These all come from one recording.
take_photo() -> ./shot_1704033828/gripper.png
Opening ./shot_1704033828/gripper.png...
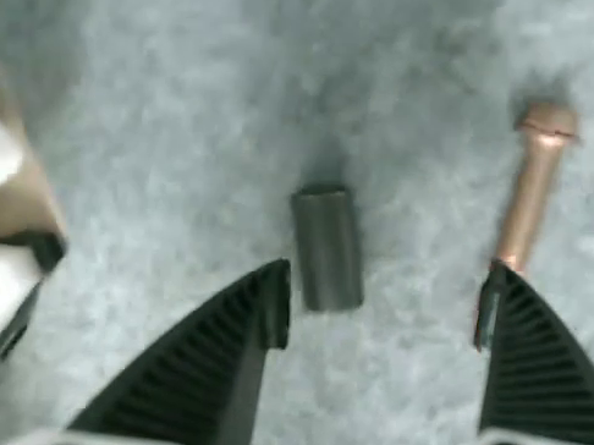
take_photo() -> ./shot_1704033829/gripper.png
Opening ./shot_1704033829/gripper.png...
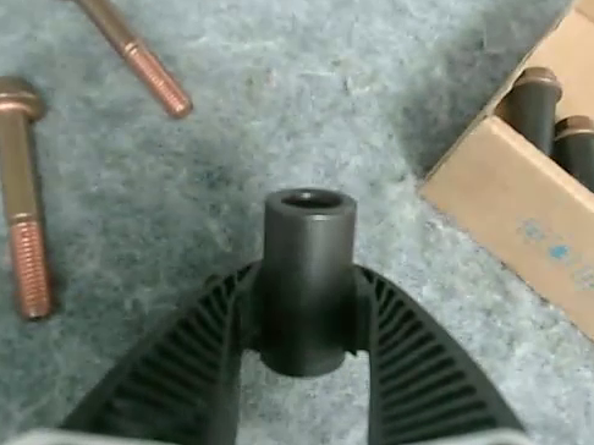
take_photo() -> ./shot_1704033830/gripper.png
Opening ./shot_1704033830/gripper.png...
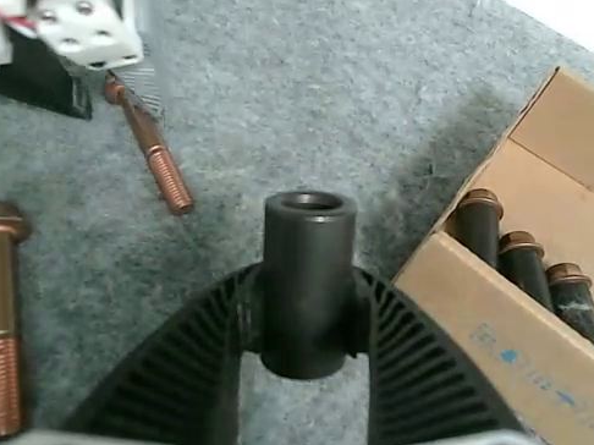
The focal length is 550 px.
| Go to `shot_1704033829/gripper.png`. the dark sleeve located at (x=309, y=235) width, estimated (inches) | 0.9 |
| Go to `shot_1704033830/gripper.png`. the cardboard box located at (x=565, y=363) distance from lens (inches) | 6.7 |
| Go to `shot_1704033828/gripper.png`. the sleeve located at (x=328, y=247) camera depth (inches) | 5.8 |
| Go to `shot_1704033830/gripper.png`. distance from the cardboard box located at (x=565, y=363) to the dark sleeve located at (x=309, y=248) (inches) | 4.1 |
